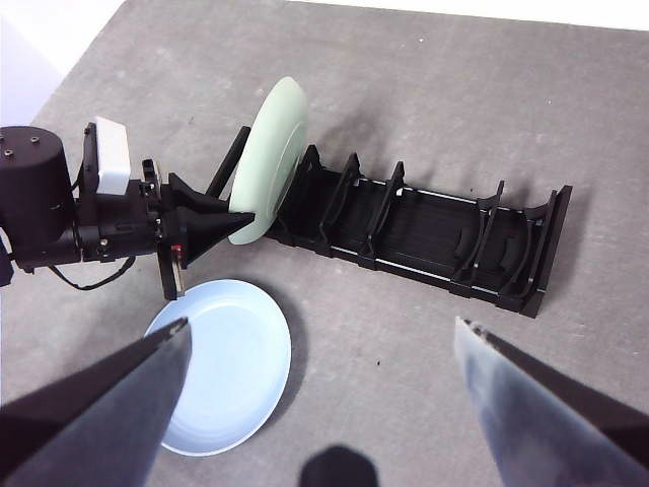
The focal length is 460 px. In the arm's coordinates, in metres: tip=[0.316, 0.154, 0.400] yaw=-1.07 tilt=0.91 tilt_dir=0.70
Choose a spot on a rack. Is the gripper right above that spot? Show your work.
Rack: pixel (426, 229)
Where the gripper would land: (418, 454)
Offset right in the picture ≈ 0.031 m
Offset up in the picture ≈ 0.243 m
Picture right, in the arm's axes = (cos(yaw), sin(yaw)) = (cos(-1.07), sin(-1.07)) = (0.480, -0.877)
Picture up, in the arm's axes = (-sin(yaw), cos(yaw)) = (0.877, 0.480)
Move = offset right × picture right + offset up × picture up = 0.031 × (0.480, -0.877) + 0.243 × (0.877, 0.480) = (0.228, 0.089) m
Goal = tip + move = (0.316, 0.154) + (0.228, 0.089) = (0.544, 0.243) m
Length of the move = √(0.228² + 0.089²) = 0.245 m
Lined up (within 0.02 m)? 0.245 ≥ 0.02, so no
